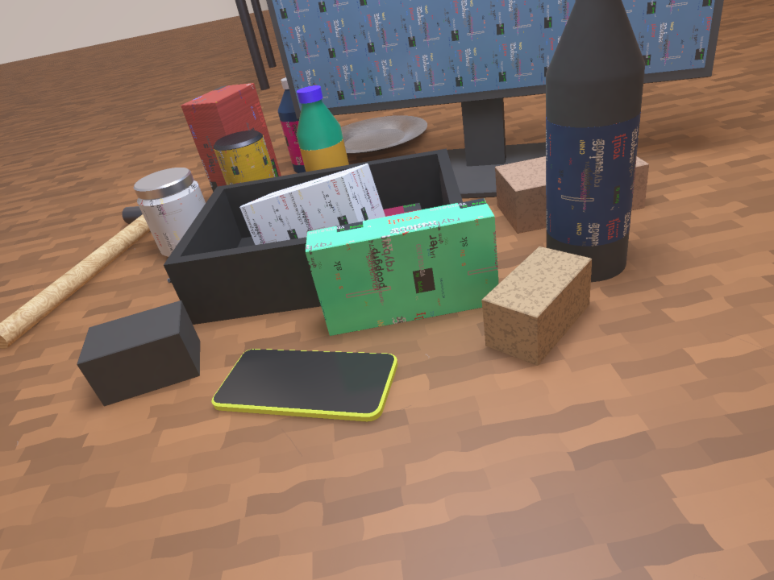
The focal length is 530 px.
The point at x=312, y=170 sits 682 mm from the camera.
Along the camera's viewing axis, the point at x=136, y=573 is 329 mm out.
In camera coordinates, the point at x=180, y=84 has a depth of 1908 mm.
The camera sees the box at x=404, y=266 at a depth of 465 mm.
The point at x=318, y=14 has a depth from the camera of 692 mm.
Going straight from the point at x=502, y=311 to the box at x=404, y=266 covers 99 mm.
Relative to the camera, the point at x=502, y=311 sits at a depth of 415 mm.
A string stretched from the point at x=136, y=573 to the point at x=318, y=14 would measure 655 mm.
